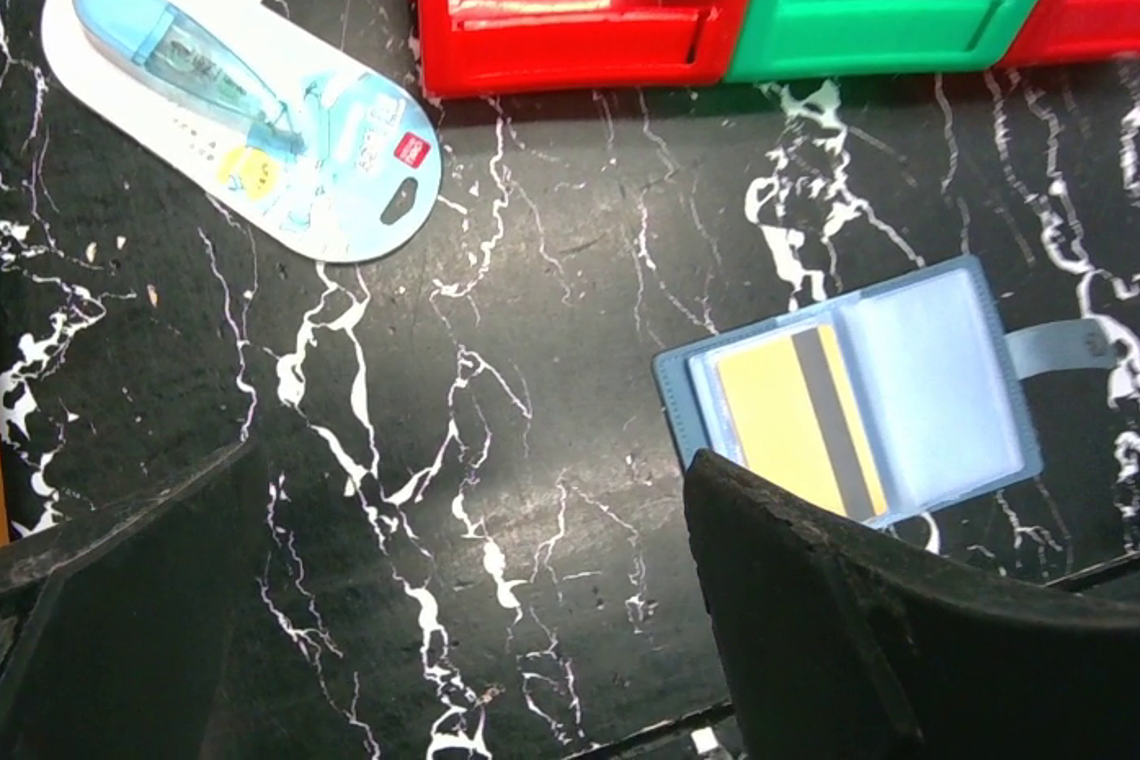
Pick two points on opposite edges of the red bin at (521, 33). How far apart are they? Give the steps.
True size ~ 12.0 cm
Opposite edges: (418, 35), (737, 35)
Apparent size = 737 - 418 = 319 px
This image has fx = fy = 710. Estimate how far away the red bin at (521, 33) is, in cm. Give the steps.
Depth = focal length * true size / apparent size = 710 * 12.0 / 319 = 26.7 cm
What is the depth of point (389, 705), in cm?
28.7
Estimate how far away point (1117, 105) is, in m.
0.332
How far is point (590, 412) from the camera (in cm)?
29.8
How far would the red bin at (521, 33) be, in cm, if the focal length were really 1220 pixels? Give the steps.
Depth = focal length * true size / apparent size = 1220 * 12.0 / 319 = 45.9 cm
